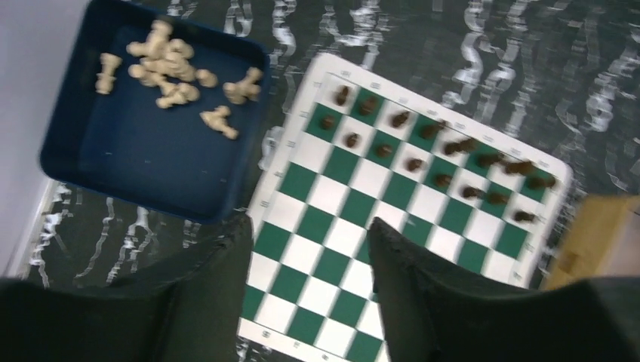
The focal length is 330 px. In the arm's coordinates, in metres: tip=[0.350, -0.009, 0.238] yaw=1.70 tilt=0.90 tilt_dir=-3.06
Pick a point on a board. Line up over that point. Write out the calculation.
Board: pixel (330, 186)
Going straight down, the gripper lands at: (299, 204)
Offset right in the picture ≈ 0.035 m
Offset up in the picture ≈ 0.021 m
Picture right, in the arm's axes = (cos(yaw), sin(yaw)) = (cos(1.70), sin(1.70)) = (-0.129, 0.992)
Picture up, in the arm's axes = (-sin(yaw), cos(yaw)) = (-0.992, -0.129)
Move = offset right × picture right + offset up × picture up = 0.035 × (-0.129, 0.992) + 0.021 × (-0.992, -0.129) = (-0.025, 0.032) m
Target = tip + move = (0.350, -0.009) + (-0.025, 0.032) = (0.325, 0.023) m
Length of the move = √((-0.025)² + 0.032²) = 0.041 m
Lined up to begin with (within 0.02 m)? 0.041 ≥ 0.02, so no
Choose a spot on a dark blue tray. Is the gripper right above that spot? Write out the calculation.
Dark blue tray: pixel (140, 152)
Going straight down, the gripper lands at: (299, 204)
Offset right in the picture ≈ -0.177 m
Offset up in the picture ≈ 0.056 m
Picture right, in the arm's axes = (cos(yaw), sin(yaw)) = (cos(1.70), sin(1.70)) = (-0.129, 0.992)
Picture up, in the arm's axes = (-sin(yaw), cos(yaw)) = (-0.992, -0.129)
Move = offset right × picture right + offset up × picture up = -0.177 × (-0.129, 0.992) + 0.056 × (-0.992, -0.129) = (-0.033, -0.183) m
Target = tip + move = (0.350, -0.009) + (-0.033, -0.183) = (0.317, -0.192) m
Length of the move = √((-0.033)² + (-0.183)²) = 0.186 m
Lined up (within 0.02 m)? 0.186 ≥ 0.02, so no
